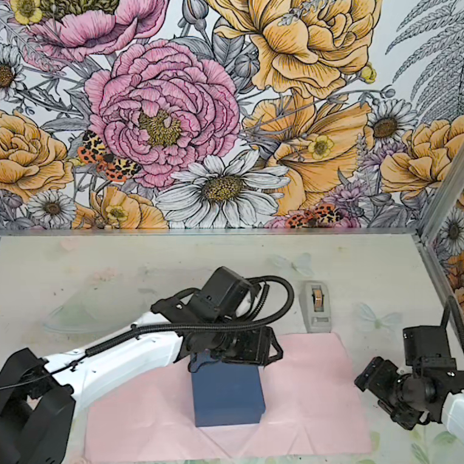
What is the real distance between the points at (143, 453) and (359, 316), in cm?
58.1
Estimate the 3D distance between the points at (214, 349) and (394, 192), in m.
0.753
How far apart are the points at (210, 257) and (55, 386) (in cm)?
76.2
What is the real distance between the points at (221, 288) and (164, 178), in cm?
56.4
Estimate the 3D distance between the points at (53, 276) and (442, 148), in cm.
100.4
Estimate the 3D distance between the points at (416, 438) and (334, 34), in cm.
80.0
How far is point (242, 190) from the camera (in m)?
1.190
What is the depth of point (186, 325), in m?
0.618
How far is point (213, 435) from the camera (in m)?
0.886
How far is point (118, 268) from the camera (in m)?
1.173
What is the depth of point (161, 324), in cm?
60.8
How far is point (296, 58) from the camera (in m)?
0.940
